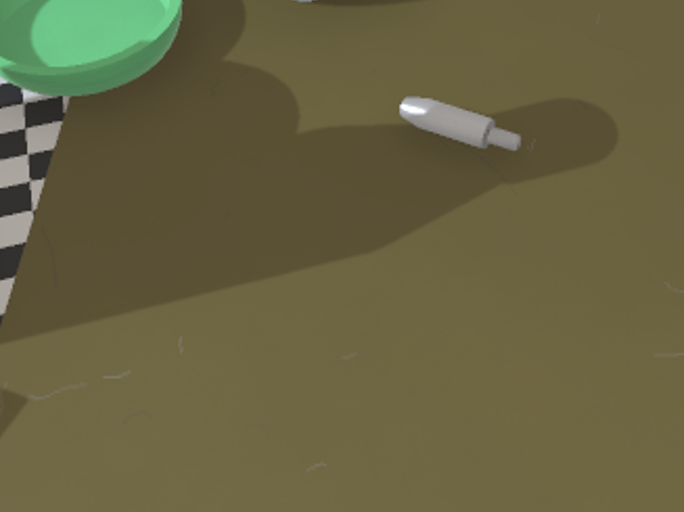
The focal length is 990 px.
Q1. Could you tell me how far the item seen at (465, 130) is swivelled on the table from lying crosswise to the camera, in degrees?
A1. 30°

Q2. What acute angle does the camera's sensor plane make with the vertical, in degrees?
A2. 49°

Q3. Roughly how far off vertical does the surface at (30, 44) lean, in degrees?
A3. 90°

